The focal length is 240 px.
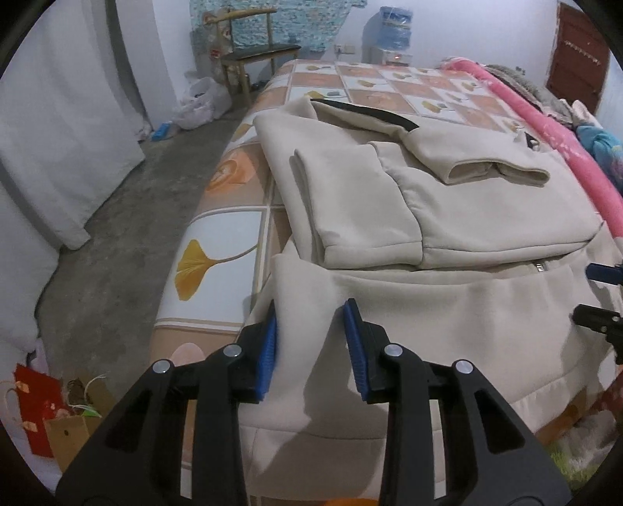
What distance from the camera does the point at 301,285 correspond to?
0.119 meters

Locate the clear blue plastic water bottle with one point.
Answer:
[393, 27]

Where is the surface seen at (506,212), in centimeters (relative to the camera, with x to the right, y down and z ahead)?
(17.7, -3.2, 16.5)

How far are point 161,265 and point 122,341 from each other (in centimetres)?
31.2

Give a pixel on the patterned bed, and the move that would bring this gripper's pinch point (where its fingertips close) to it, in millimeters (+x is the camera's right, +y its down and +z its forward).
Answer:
[218,249], offset (-68, -34, 34)

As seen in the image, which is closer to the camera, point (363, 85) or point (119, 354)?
point (363, 85)

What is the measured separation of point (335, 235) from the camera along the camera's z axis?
13.9cm

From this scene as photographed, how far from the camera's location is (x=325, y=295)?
122mm

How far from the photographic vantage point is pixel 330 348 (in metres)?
0.113

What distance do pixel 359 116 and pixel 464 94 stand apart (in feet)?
1.381

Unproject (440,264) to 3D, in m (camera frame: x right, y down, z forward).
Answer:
(0.078, 0.010, 0.132)

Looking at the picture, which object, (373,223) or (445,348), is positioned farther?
(373,223)

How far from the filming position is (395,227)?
14.1cm

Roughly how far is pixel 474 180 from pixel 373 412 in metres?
0.219

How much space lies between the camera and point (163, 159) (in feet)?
3.535

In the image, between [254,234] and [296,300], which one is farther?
[254,234]

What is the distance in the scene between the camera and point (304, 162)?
0.559 feet

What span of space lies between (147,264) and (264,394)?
0.877 m

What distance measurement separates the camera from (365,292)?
124 mm
